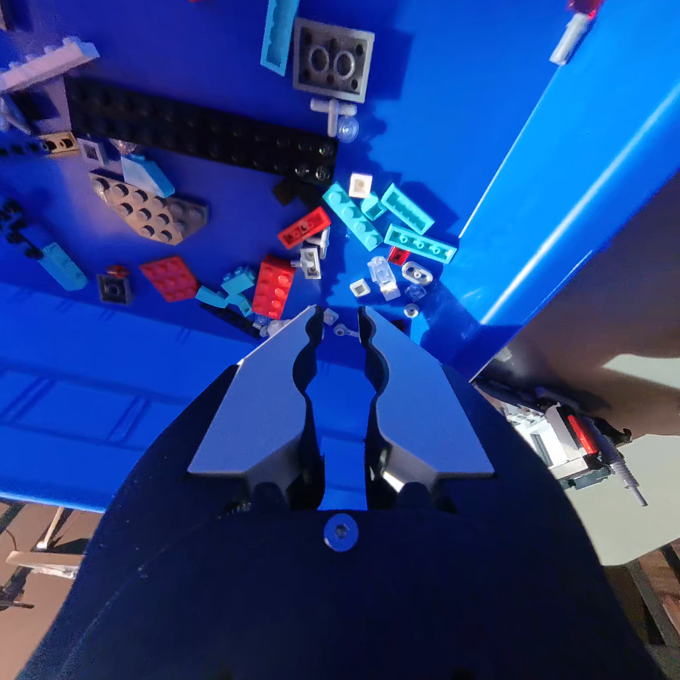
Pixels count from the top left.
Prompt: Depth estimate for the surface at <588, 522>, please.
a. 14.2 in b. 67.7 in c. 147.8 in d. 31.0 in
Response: a. 14.2 in

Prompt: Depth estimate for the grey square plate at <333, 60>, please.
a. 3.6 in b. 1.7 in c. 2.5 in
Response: a. 3.6 in

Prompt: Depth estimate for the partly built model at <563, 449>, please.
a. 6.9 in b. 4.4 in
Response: a. 6.9 in

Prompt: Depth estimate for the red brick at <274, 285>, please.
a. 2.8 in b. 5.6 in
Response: b. 5.6 in

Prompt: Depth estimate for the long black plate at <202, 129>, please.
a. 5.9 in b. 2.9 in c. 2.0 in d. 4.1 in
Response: d. 4.1 in

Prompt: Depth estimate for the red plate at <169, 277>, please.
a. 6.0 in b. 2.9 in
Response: a. 6.0 in

